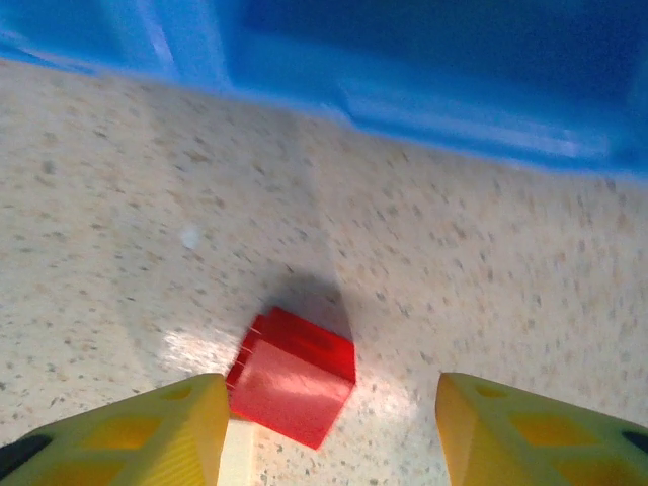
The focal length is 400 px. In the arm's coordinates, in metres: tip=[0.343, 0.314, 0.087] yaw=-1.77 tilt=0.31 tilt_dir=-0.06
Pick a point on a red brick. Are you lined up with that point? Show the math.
Red brick: at (294, 376)
Spot straight below the gripper: (337, 303)
Offset right in the image ≈ -0.015 m
Offset up in the image ≈ -0.016 m
Image right, in the arm's axes = (cos(yaw), sin(yaw)) = (cos(-1.77), sin(-1.77)) = (-0.198, -0.980)
Image up, in the arm's axes = (-sin(yaw), cos(yaw)) = (0.980, -0.198)
Move = offset right · image right + offset up · image up = -0.015 · (-0.198, -0.980) + (-0.016) · (0.980, -0.198) = (-0.013, 0.018) m
Target = tip + move = (0.343, 0.314) + (-0.013, 0.018) = (0.330, 0.332) m
Length of the move = √((-0.013)² + 0.018²) = 0.022 m
Lined up (within 0.02 m)? 0.022 ≥ 0.02, so no
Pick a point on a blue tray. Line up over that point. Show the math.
Blue tray: at (425, 111)
Spot straight below the gripper: (337, 303)
Offset right in the image ≈ 0.024 m
Offset up in the image ≈ 0.067 m
Image right, in the arm's axes = (cos(yaw), sin(yaw)) = (cos(-1.77), sin(-1.77)) = (-0.198, -0.980)
Image up, in the arm's axes = (-sin(yaw), cos(yaw)) = (0.980, -0.198)
Move = offset right · image right + offset up · image up = 0.024 · (-0.198, -0.980) + 0.067 · (0.980, -0.198) = (0.061, -0.037) m
Target = tip + move = (0.343, 0.314) + (0.061, -0.037) = (0.404, 0.277) m
Length of the move = √(0.061² + (-0.037)²) = 0.071 m
Lined up before moving (within 0.02 m)? 0.071 ≥ 0.02, so no
